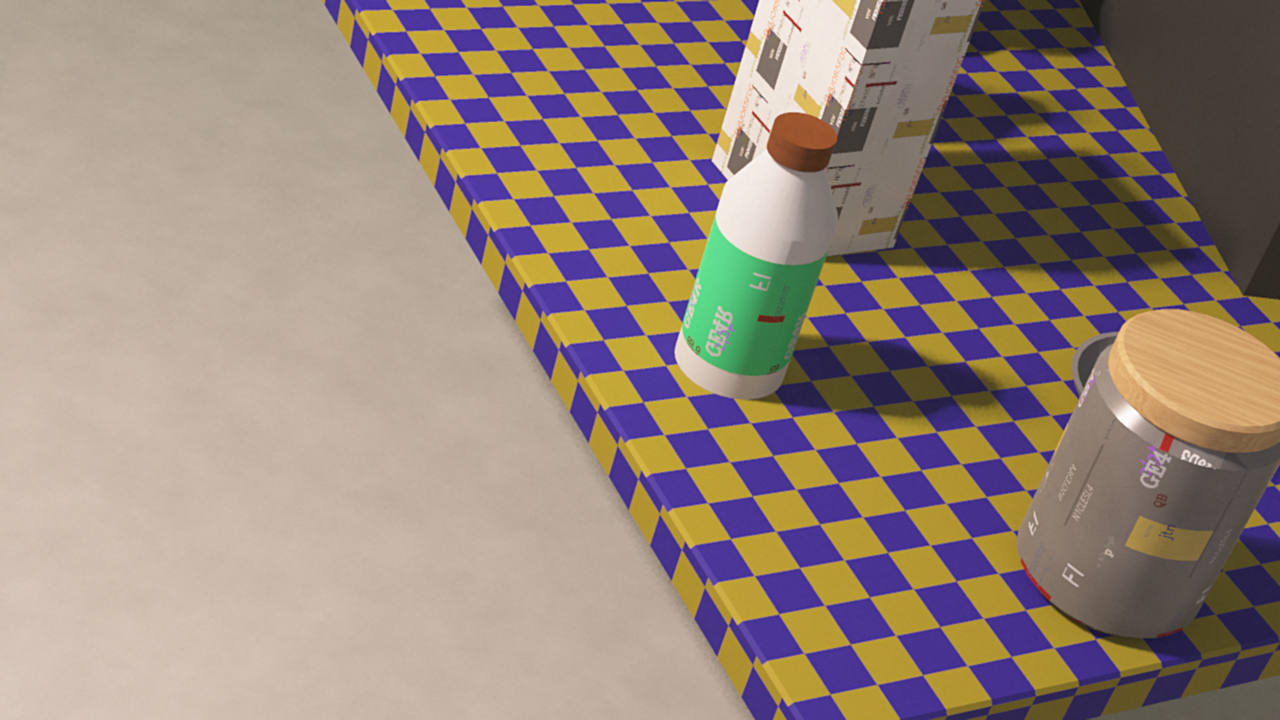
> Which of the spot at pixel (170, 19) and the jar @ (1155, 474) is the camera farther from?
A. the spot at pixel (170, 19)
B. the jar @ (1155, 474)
A
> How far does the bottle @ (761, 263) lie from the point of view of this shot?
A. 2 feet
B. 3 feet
B
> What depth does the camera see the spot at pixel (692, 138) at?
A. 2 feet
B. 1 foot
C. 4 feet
C
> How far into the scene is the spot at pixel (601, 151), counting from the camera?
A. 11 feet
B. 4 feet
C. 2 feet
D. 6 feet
B
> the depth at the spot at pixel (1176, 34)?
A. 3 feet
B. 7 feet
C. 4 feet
C
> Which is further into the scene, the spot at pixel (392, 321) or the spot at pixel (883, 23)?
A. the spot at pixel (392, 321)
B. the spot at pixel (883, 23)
A
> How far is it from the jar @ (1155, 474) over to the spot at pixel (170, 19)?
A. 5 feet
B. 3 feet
A
